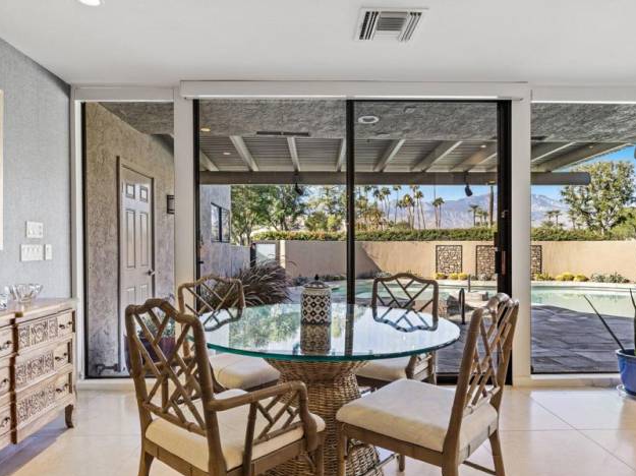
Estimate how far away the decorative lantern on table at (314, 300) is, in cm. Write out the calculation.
Opposite edges: (316, 274), (316, 325)
Real size ≈ 25.5 cm
Size in the image = 325 - 274 = 51 px
Focal length ≈ 420 px
Depth = focal length * real size / size in the image = 420 * 25.5 / 51 = 210.0 cm
